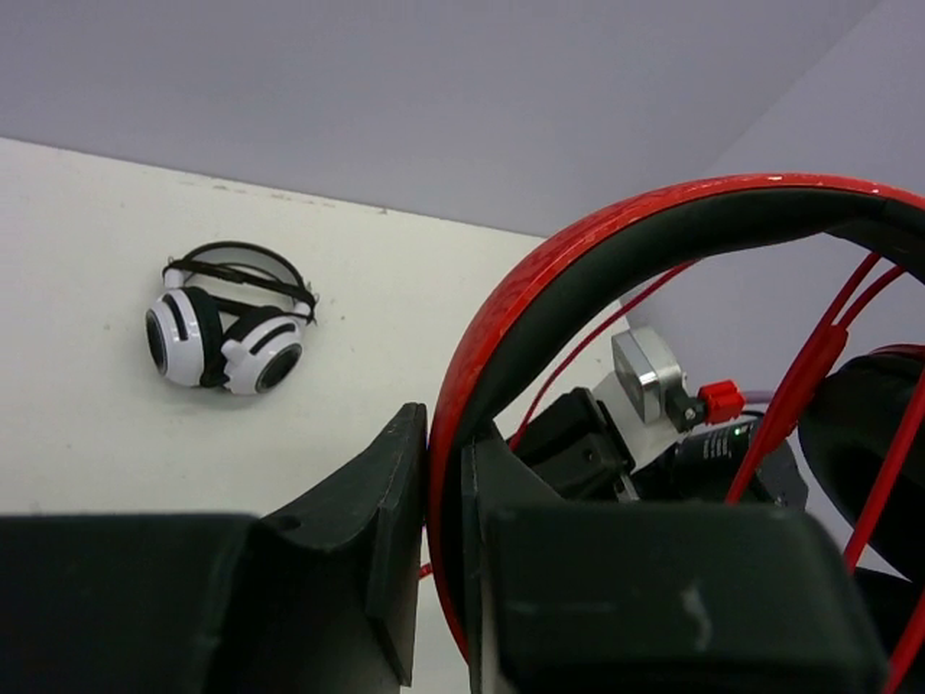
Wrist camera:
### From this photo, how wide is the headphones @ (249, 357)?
0.141m wide.

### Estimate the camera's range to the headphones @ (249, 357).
Its depth is about 0.548m.

